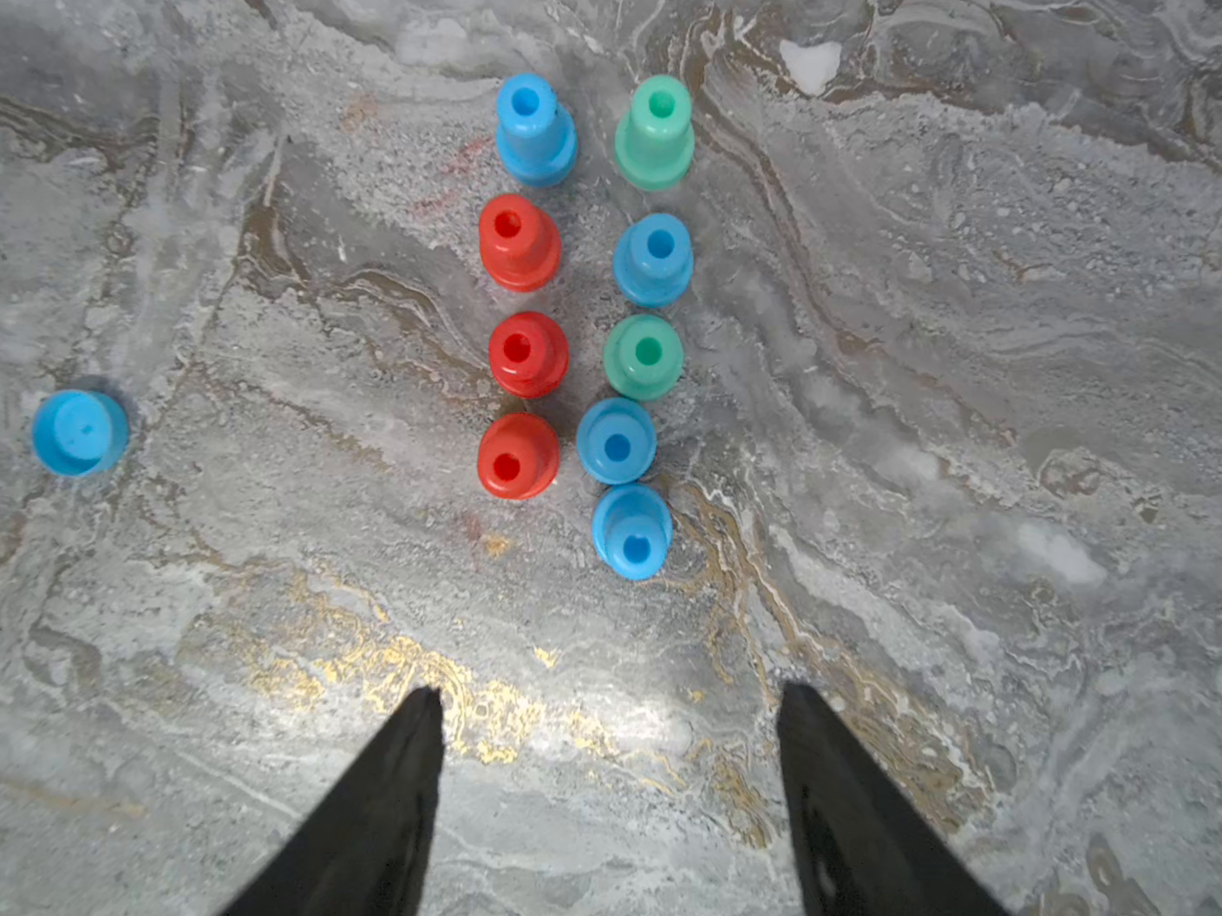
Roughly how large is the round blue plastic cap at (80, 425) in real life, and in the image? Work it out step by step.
Actual size ≈ 2.7 cm
Endpoints: (75, 476), (85, 391)
Size in pixels = √((85 − 75)² + (476 − 391)²) = 86 px
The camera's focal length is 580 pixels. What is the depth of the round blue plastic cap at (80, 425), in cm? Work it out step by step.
Distance = focal length × actual size / size in pixels = 580 × 2.7 / 86 = 18.2 cm
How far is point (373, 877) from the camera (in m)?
0.071
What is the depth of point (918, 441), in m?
0.202
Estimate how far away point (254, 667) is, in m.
0.197
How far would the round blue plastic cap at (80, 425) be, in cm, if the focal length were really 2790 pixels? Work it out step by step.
Distance = focal length × actual size / size in pixels = 2790 × 2.7 / 86 = 87.6 cm
